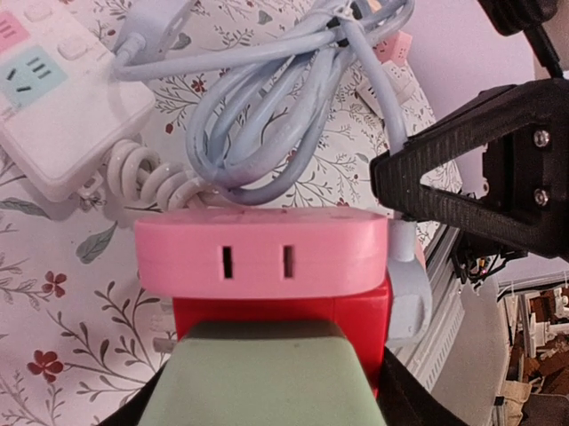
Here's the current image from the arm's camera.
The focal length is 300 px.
Query: what is distance of the point at [169, 175] to the camera
I need it in centimeters. A rough figure will do.
Result: 13 cm.
Query: depth of the point at [54, 195]
I need it in centimeters. A rough figure will do.
Result: 12 cm.
Query: Camera-to-point at [258, 159] range, in centimeters? A rough figure will do.
Result: 10 cm.
Query: Please determine whether the point at [412, 286] is closer to the camera than the point at [63, 218].
Result: Yes.
